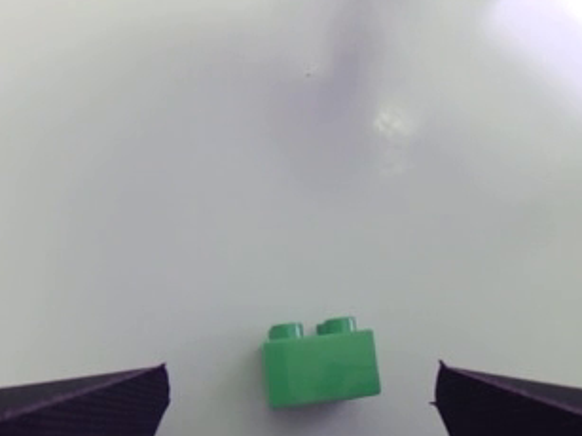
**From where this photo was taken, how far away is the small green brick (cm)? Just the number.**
11.6

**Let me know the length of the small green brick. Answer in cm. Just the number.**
3.1

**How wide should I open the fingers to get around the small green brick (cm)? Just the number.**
2.0

